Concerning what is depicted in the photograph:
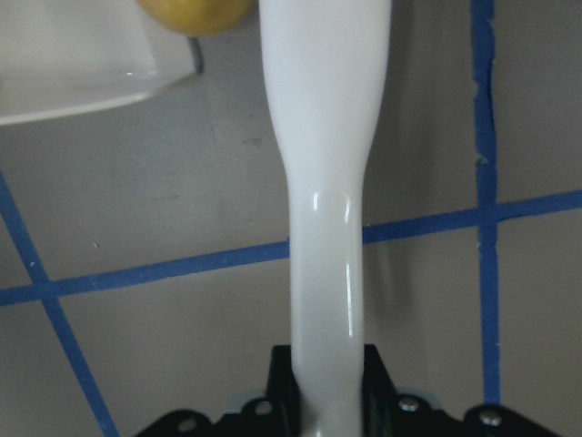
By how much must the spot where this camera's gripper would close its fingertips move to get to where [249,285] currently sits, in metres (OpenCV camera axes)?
(-0.036, -0.022, 0.069)

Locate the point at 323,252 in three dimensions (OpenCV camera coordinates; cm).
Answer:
(0.8, 1.1, 12.2)

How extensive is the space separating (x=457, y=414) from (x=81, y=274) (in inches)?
9.34

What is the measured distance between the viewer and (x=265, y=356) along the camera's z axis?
0.246 meters

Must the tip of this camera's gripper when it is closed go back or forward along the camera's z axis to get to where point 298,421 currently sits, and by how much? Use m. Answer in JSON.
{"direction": "back", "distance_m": 0.036}

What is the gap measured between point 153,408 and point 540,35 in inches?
11.40

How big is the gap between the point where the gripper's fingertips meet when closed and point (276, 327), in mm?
82

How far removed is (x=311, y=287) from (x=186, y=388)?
172 mm

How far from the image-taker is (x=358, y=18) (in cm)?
11.2

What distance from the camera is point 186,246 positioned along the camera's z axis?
0.220 meters

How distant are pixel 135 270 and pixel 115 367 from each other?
6.8 centimetres

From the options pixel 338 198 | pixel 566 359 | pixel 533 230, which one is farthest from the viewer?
pixel 566 359

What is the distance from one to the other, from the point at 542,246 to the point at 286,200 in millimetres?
135

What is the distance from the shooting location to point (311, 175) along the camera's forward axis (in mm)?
119

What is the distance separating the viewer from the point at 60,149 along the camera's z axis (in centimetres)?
20.2

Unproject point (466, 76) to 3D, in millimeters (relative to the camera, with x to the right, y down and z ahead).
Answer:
(76, -63, 189)

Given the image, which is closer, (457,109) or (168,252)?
(457,109)

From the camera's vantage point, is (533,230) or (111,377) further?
(111,377)

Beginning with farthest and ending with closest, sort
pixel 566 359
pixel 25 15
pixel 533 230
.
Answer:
1. pixel 566 359
2. pixel 533 230
3. pixel 25 15

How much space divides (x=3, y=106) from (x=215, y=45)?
0.104m

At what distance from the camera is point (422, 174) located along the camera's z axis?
20.6cm

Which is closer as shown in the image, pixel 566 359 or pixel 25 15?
pixel 25 15

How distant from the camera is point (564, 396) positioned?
0.254 meters

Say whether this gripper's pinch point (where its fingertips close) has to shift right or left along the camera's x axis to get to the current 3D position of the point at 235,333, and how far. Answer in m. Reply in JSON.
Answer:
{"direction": "left", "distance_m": 0.046}

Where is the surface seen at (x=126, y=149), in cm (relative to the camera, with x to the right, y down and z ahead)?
(-8.1, -3.2, 20.2)

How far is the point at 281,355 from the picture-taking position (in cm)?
14.7

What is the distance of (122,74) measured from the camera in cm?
18.8
